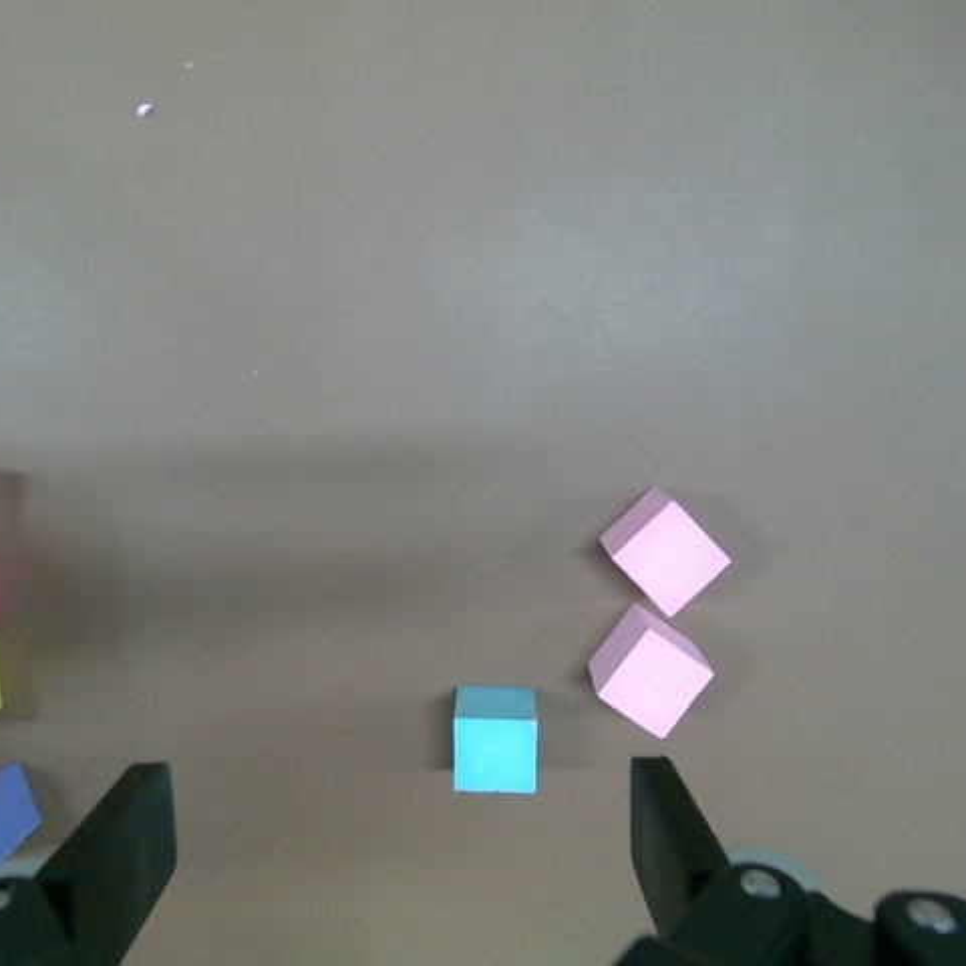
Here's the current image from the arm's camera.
fingertips to the pink block at [649, 673] ... 16.8 inches.
the blue block at [498, 729] offset from the jaw tips along pointing direction ... 15.4 inches.
the blue block at [498, 729] left-right relation to gripper ... Right.
